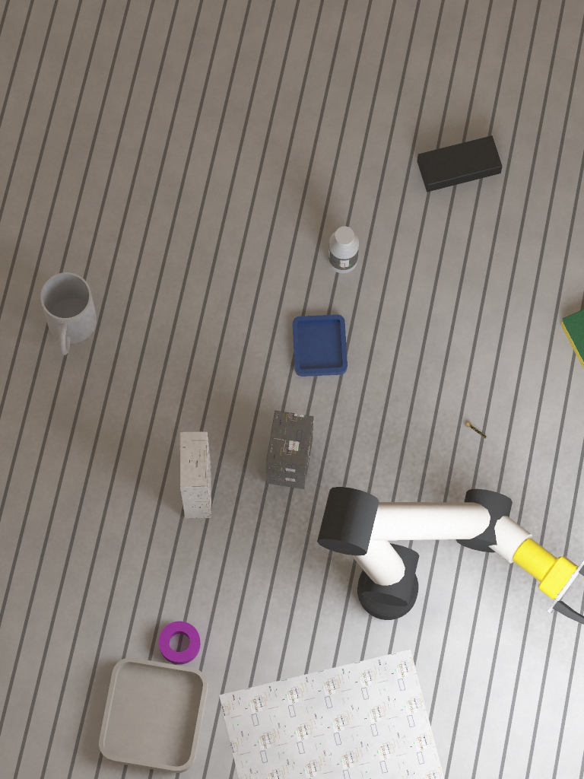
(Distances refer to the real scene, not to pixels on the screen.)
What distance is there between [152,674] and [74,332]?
0.546 metres

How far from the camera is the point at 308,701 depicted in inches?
134.52

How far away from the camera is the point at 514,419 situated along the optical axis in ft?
11.657

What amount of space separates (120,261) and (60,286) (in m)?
0.127

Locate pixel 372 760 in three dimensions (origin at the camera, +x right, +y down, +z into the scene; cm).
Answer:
(11.9, 55.2, 339.0)

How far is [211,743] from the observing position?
3397mm

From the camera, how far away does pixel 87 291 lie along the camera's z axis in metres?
3.538

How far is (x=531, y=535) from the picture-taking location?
3.370 m

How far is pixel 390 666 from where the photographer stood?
343.3cm

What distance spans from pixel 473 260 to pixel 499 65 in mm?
346

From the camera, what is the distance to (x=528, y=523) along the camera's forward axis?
3502 mm

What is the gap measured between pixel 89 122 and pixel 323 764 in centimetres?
110.8

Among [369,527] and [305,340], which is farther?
[305,340]

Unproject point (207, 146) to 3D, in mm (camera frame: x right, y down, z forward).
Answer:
(-136, -394, 3692)

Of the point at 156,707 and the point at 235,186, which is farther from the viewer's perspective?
the point at 235,186

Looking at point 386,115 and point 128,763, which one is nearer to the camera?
point 128,763

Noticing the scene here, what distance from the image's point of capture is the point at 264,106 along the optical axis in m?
3.714

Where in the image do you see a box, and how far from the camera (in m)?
(289, 449), 3.408 m
